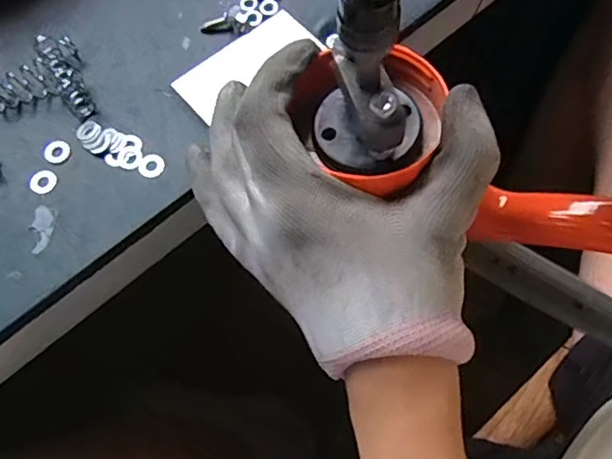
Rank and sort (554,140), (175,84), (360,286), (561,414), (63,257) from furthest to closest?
(554,140) → (561,414) → (175,84) → (63,257) → (360,286)

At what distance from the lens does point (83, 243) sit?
0.854 ft

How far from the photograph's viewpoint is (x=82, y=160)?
0.28 meters

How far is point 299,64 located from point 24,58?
0.18 m

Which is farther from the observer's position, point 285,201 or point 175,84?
point 175,84

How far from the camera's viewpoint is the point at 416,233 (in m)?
0.20

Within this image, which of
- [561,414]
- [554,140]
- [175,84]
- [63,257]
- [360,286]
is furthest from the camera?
[554,140]

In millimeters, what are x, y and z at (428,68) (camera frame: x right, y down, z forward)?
(48, -63, 219)

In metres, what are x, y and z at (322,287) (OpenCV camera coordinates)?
(0.006, 0.021, 0.204)

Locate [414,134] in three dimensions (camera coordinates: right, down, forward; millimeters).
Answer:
(44, -38, 226)

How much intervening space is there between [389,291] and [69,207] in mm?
161

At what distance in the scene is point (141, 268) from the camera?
0.30 m

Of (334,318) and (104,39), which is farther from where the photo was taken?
(104,39)

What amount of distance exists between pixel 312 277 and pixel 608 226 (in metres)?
0.11

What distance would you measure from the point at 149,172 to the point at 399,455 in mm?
170

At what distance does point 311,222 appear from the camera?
0.20 metres

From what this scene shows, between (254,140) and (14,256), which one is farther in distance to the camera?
(14,256)

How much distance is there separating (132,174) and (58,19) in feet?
0.37

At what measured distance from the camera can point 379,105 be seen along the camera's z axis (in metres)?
0.19

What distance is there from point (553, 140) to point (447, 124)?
430mm

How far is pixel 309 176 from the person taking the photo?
19.9 centimetres

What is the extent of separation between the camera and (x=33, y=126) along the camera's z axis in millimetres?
288

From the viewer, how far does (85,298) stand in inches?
11.49
